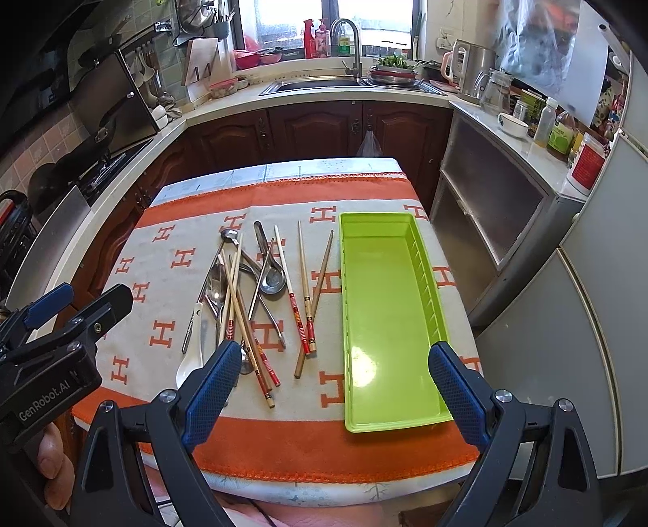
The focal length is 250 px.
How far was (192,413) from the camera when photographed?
0.206ft

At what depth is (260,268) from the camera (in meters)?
0.357

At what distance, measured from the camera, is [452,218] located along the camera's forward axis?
0.955 meters

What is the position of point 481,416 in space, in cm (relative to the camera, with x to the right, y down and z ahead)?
(4.8, 4.6, 6.2)

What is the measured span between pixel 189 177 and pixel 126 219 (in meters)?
0.432

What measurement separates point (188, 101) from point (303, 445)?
1372 millimetres

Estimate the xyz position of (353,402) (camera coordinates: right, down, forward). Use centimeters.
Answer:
(2.0, 13.8, 25.0)

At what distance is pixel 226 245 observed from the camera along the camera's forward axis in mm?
403

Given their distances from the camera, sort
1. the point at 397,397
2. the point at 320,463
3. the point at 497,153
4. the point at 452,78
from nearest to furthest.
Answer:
1. the point at 320,463
2. the point at 397,397
3. the point at 497,153
4. the point at 452,78

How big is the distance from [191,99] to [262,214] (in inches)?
39.67

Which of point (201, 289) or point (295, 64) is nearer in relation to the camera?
point (201, 289)

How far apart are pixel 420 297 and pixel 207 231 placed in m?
0.393

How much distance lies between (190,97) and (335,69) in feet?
2.578

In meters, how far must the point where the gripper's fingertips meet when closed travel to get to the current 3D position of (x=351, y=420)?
0.149

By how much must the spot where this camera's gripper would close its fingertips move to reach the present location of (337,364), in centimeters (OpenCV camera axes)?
(0.1, 6.6, 15.0)

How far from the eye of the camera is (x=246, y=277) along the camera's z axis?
1.163 ft

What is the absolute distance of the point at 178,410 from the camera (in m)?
0.062

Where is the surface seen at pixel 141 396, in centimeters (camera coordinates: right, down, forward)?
(-27.1, 16.7, 23.8)

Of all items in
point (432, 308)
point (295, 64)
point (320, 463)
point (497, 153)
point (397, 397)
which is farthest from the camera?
point (295, 64)

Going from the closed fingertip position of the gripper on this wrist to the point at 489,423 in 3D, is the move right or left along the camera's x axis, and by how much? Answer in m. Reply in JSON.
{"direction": "right", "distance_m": 0.049}

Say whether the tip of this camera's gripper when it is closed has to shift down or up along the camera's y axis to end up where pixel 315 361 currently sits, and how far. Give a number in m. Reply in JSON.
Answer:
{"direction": "down", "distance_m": 0.063}

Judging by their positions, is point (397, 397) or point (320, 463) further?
point (397, 397)

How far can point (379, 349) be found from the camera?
286mm

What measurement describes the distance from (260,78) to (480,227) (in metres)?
1.386

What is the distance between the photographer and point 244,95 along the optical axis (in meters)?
0.873

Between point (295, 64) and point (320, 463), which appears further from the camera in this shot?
point (295, 64)

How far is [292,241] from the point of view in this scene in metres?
0.399
